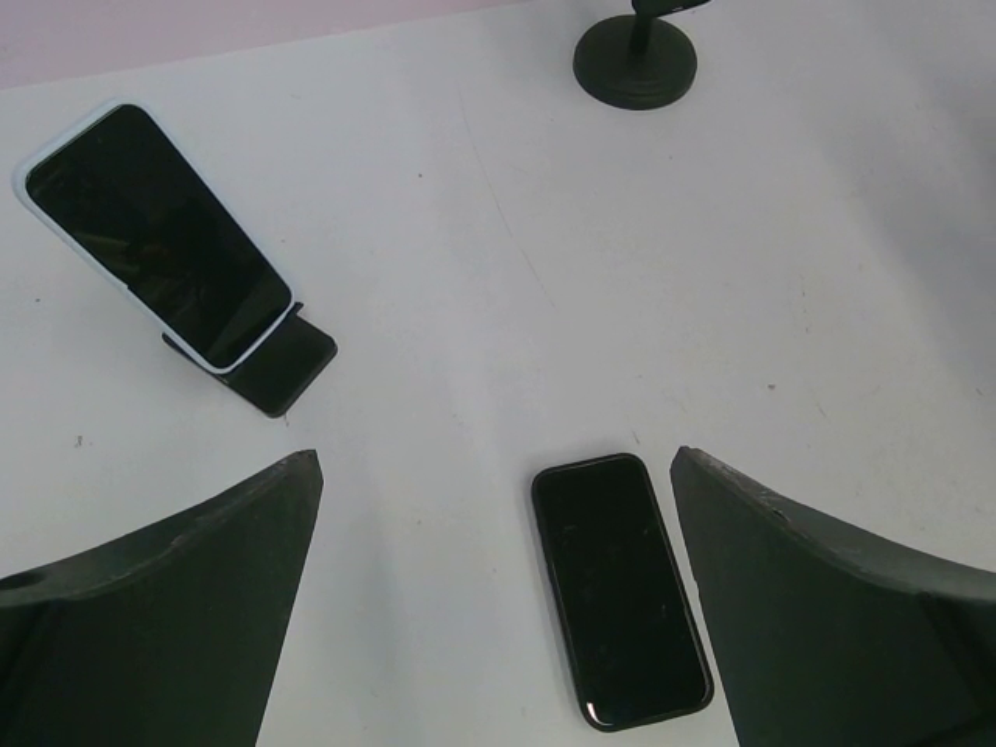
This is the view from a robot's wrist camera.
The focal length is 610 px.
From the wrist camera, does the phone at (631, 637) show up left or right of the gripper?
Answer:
Right
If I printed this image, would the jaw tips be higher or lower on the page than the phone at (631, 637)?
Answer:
Higher
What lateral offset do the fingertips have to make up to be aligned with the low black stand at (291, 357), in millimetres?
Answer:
Left by 147 millimetres
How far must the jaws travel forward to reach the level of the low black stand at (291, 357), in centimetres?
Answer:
20 centimetres
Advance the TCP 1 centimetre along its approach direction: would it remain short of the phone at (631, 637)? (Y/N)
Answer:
Y
